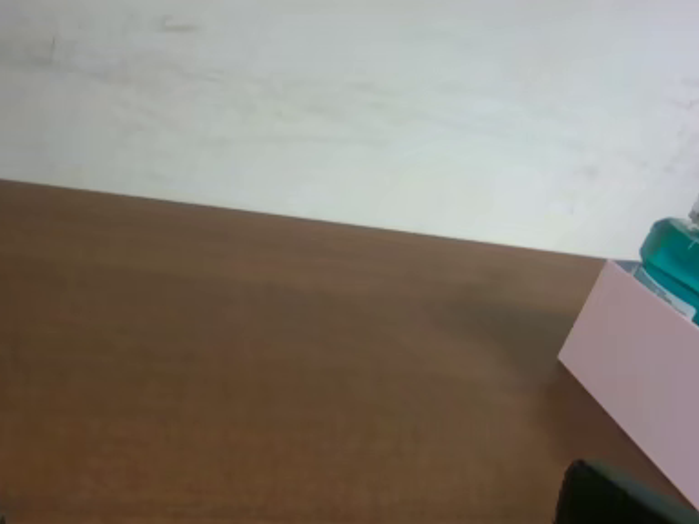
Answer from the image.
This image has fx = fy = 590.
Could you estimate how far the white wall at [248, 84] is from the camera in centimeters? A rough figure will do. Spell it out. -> Fifty-seven centimetres.
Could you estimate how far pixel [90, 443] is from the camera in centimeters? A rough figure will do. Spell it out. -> Thirty centimetres.
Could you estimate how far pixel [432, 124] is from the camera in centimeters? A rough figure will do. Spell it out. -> Sixty-two centimetres.
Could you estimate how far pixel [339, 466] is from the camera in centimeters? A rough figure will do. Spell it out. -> Thirty-three centimetres.
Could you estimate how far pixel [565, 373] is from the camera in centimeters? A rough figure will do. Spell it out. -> Forty-eight centimetres.
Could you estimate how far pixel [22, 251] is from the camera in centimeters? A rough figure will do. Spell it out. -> Forty-five centimetres.
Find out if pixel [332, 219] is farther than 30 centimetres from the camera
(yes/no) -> Yes.
